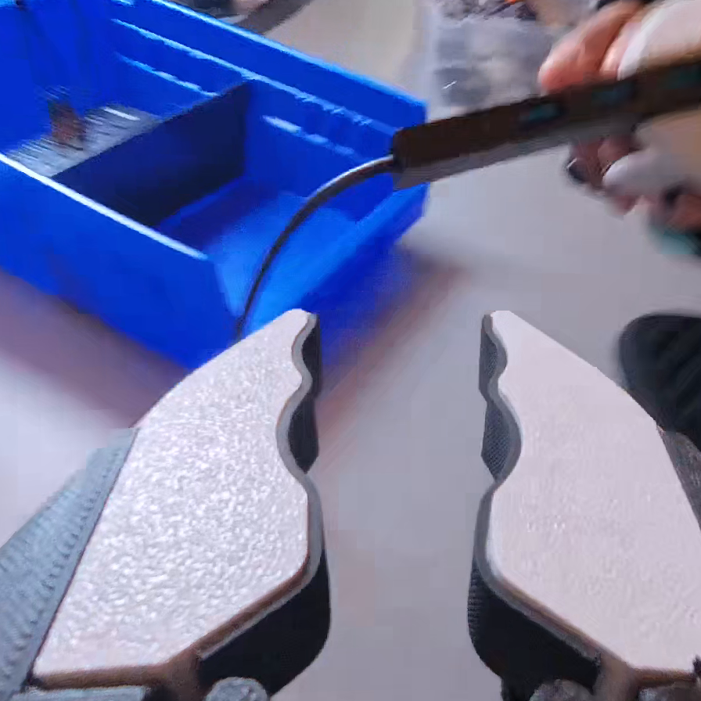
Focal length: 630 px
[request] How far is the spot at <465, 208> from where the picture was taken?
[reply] roughly 516 mm
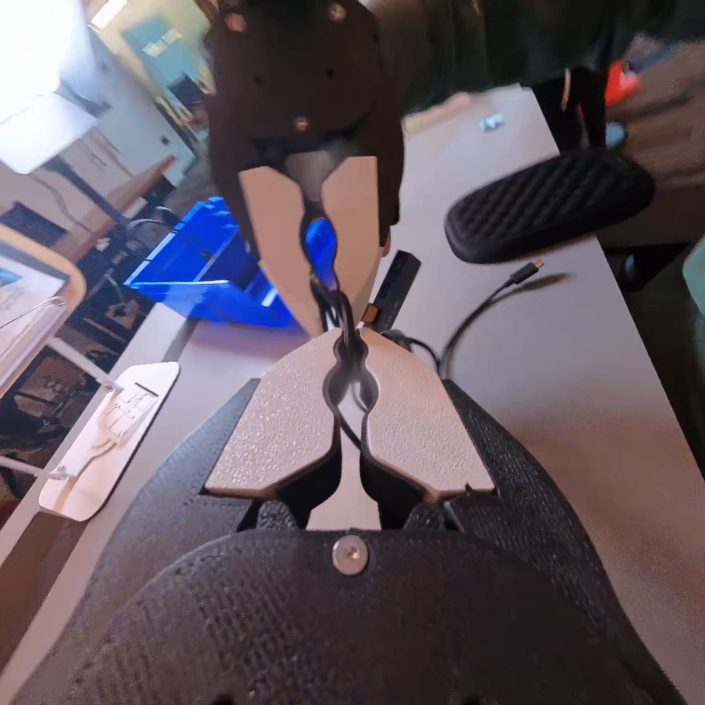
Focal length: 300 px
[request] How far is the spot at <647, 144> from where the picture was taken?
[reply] roughly 1299 mm
